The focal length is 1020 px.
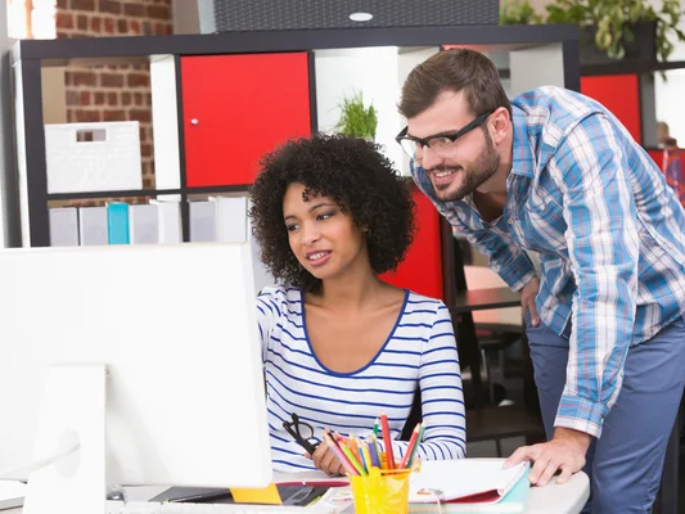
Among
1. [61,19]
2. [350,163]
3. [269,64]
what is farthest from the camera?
[61,19]

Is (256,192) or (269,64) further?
(269,64)

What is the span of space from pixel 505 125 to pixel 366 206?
1.27 feet

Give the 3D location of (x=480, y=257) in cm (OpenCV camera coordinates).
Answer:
(51, 0, 378)

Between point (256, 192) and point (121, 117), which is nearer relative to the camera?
point (256, 192)

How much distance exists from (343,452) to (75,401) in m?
0.33

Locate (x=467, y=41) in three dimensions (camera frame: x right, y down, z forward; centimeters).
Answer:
(38, -66, 311)

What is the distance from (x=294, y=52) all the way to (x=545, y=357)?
140 cm

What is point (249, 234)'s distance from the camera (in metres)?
3.11

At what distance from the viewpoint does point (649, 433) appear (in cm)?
188

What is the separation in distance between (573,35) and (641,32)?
1983 millimetres

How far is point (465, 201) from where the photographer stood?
2162 millimetres

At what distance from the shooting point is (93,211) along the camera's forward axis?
10.1ft

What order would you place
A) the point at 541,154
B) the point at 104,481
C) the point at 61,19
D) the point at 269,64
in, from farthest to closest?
1. the point at 61,19
2. the point at 269,64
3. the point at 541,154
4. the point at 104,481

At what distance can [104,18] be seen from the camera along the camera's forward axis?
5.00m

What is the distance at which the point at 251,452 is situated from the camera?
118 cm

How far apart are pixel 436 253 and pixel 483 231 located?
0.93 meters

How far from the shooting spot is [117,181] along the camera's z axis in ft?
10.1

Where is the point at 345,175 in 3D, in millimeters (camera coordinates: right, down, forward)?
(5, -168, 2106)

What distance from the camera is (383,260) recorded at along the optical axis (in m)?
2.19

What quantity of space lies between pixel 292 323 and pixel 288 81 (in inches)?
49.4

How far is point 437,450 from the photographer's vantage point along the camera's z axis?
70.9 inches

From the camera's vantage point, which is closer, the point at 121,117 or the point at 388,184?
the point at 388,184
